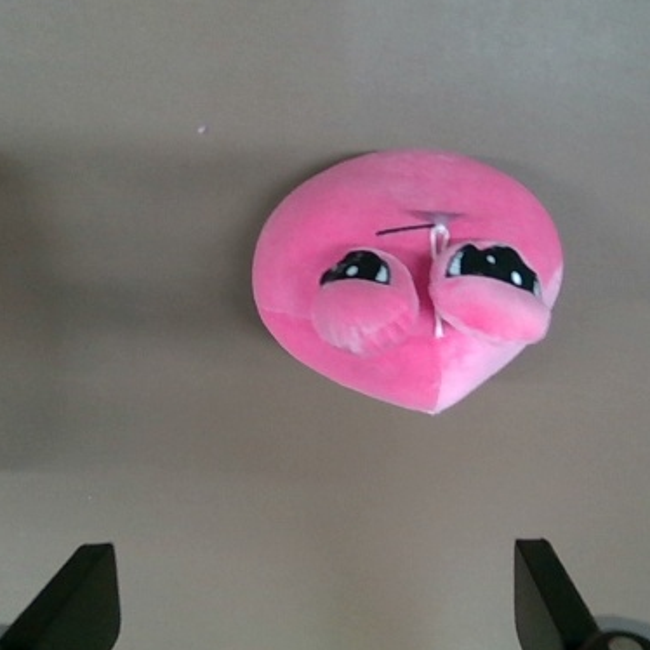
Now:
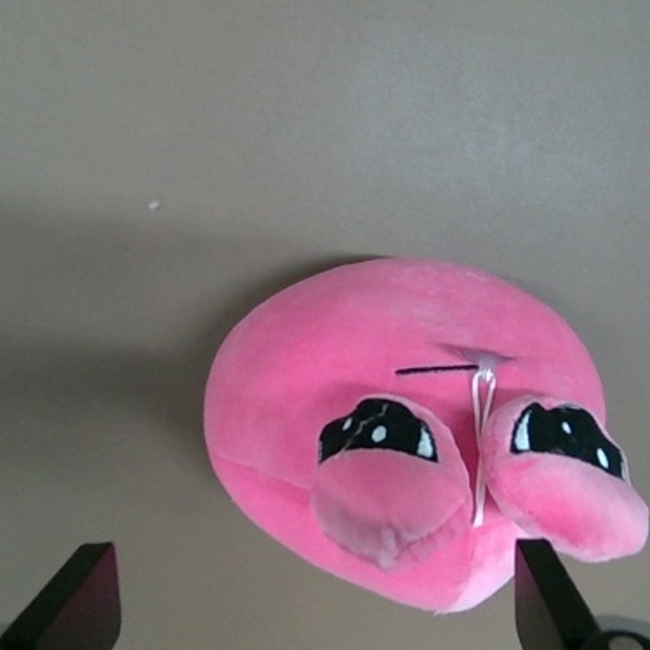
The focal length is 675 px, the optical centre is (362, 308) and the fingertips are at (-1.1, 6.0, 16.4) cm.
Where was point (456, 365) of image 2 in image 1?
[419, 225]
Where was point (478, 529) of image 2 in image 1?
[440, 339]
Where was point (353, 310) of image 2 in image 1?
[346, 192]
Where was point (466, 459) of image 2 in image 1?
[418, 285]
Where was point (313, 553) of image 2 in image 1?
[335, 372]
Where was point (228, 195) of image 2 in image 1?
[257, 115]
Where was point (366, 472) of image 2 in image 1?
[340, 294]
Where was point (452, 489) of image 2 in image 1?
[398, 300]
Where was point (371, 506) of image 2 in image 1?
[342, 314]
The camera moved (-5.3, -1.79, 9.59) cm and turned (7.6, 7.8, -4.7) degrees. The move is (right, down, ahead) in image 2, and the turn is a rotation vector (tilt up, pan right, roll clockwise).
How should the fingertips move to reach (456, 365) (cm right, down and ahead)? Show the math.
In image 1: (419, 225)
Lens distortion: small
With the camera's turn undone = (419, 225) rotated by (-7.6, -7.8, 4.7) degrees = (330, 316)
Parallax in x = 330 - 456 = -126 px
Pixels from centre = 330 - 362 = -32 px
Depth = (focal length * move right - pixels from centre * move ahead) / parallax = (675 * (-5.3) - (-32) * 9.59) / (-126) = (-3577.5 - (-306.88)) / (-126) = -3270.62 / (-126) = 26.0 cm
Right of the camera = (x - centre x) * depth / focal length = (456 - 362) * 26.0 / 675 = 3.6 cm
Down from the camera = (y - centre y) * depth / focal length = (365 - 308) * 26.0 / 675 = 2.2 cm
Offset = (right, down, depth) - fingertips = (3.6, 2.2, 26.0) - (-1.1, 6.0, 16.4) = (4.7, -3.8, 9.6) cm
Between the fingers? no
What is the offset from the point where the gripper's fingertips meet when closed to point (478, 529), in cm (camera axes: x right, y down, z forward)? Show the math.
In image 1: (440, 339)
Lens distortion: small
With the camera's turn undone = (440, 339) rotated by (-7.6, -7.8, 4.7) degrees = (342, 432)
Parallax in x = 342 - 478 = -136 px
Pixels from centre = 342 - 362 = -20 px
Depth = (focal length * move right - pixels from centre * move ahead) / parallax = (675 * (-5.3) - (-20) * 9.59) / (-136) = (-3577.5 - (-191.8)) / (-136) = -3385.7 / (-136) = 24.9 cm
Right of the camera = (x - centre x) * depth / focal length = (478 - 362) * 24.9 / 675 = 4.3 cm
Down from the camera = (y - centre y) * depth / focal length = (529 - 308) * 24.9 / 675 = 8.2 cm
Offset = (right, down, depth) - fingertips = (4.3, 8.2, 24.9) - (-1.1, 6.0, 16.4) = (5.4, 2.2, 8.5) cm
Between the fingers? no
